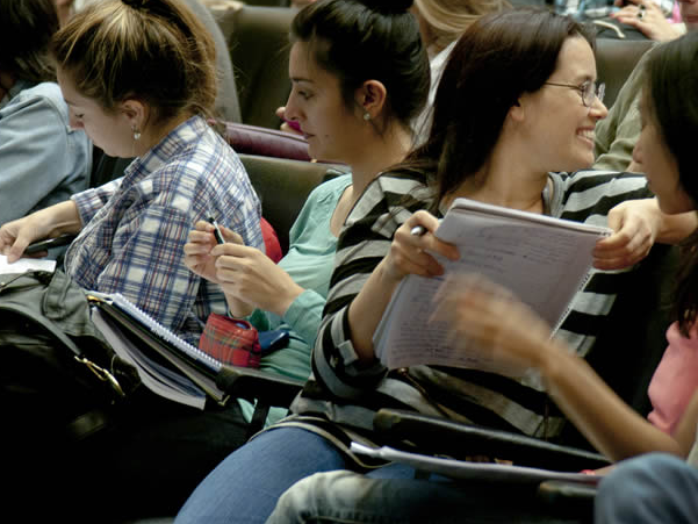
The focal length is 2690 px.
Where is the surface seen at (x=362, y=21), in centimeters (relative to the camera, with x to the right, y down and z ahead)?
(2, -43, 480)

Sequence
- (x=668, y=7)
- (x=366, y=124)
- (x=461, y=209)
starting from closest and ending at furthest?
1. (x=461, y=209)
2. (x=366, y=124)
3. (x=668, y=7)

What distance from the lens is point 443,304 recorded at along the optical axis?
359 centimetres

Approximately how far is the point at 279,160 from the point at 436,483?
7.06 feet

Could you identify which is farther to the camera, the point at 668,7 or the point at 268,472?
the point at 668,7

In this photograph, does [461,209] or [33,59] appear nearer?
[461,209]

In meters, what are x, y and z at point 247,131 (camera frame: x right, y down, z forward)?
(-0.23, -0.30, 6.14)

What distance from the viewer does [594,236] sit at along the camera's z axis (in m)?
3.42

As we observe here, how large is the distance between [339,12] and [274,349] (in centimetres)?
62

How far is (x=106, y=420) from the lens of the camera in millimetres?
4312

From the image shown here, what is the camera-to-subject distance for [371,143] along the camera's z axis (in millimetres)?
4838

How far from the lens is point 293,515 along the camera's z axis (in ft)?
11.2

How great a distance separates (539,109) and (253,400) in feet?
2.44

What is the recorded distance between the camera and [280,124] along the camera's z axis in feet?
25.7

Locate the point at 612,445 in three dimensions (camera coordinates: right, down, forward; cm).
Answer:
(32, 22, 323)

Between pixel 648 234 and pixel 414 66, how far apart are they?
1192 millimetres

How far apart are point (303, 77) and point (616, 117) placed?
1.06 m

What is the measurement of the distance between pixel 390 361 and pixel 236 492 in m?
0.36

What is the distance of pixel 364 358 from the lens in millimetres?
3990

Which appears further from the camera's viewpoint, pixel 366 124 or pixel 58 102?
pixel 58 102

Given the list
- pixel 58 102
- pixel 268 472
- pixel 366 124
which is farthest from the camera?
pixel 58 102

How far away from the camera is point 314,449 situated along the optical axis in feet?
13.3

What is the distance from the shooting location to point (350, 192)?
16.3 ft
